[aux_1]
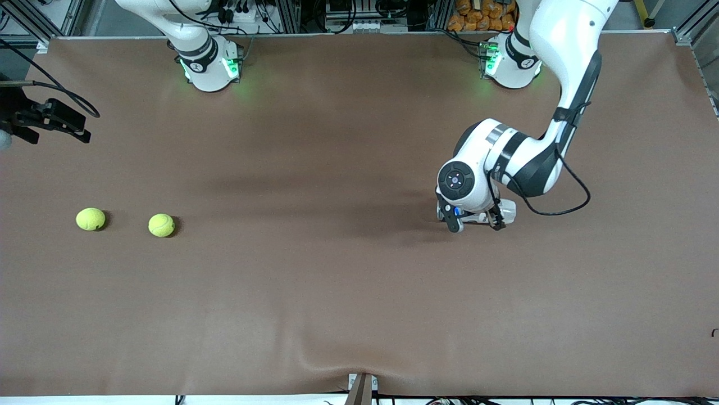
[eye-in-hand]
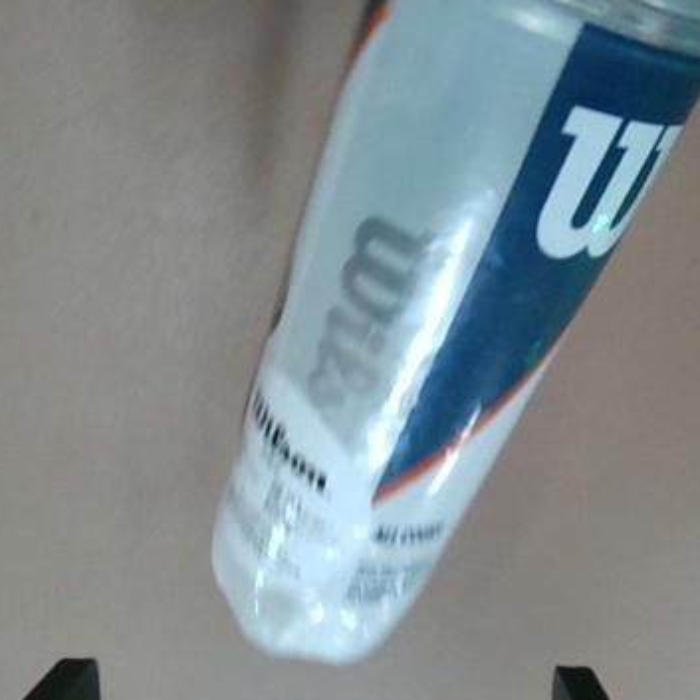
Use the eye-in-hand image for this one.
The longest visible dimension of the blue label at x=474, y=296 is 4 in.
